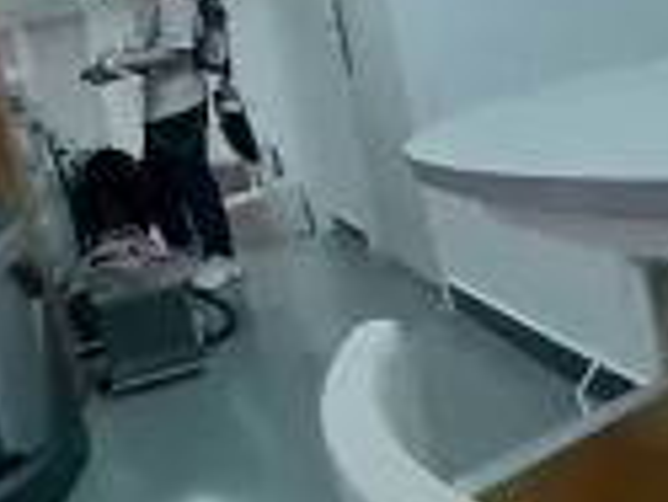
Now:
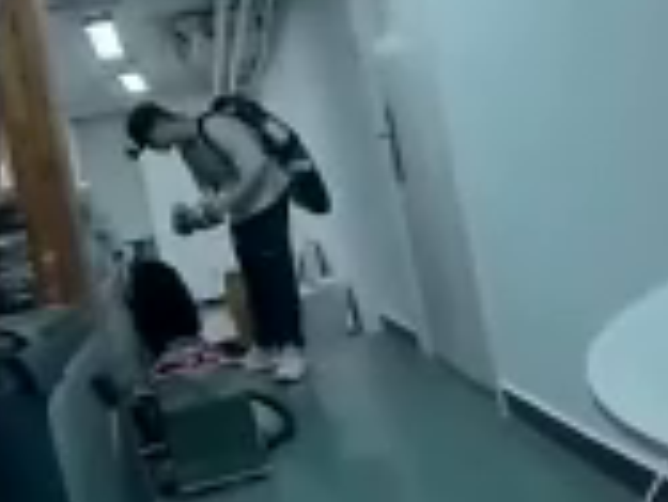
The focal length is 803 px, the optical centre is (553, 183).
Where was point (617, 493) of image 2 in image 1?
[558, 386]
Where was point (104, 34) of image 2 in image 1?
out of view
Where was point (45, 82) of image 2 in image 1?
out of view
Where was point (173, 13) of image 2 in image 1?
out of view
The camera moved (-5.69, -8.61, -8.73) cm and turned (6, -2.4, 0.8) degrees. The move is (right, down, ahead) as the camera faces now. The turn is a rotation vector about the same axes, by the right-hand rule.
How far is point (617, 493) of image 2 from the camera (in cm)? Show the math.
Same point in image 1: (558, 386)
Lens distortion: too large to triangulate
Depth ≈ 196.6 cm
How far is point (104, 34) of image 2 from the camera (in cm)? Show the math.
Same point in image 1: out of view, so can't triangulate
Depth ≈ 404.1 cm
